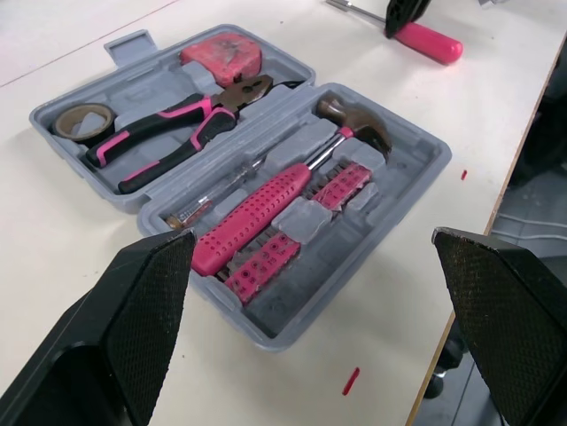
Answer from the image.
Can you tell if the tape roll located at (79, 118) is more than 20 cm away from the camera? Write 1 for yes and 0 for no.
1

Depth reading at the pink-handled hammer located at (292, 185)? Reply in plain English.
From the viewpoint of this photo, the pink-handled hammer located at (292, 185) is 23.2 cm away.

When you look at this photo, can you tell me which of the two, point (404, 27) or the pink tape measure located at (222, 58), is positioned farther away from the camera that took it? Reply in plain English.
Comparing how far point (404, 27) and the pink tape measure located at (222, 58) are from the camera, the farther is point (404, 27).

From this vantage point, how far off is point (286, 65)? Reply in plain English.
The scene depth at point (286, 65) is 31.4 cm.

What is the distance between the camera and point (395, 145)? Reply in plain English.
The distance between the lens and point (395, 145) is 27.5 cm.

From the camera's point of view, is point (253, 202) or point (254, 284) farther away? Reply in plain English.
Of point (254, 284) and point (253, 202), the more distant from the viewpoint is point (253, 202).

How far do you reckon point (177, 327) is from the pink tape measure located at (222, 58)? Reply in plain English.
Between point (177, 327) and the pink tape measure located at (222, 58), the distance is 27.5 cm.

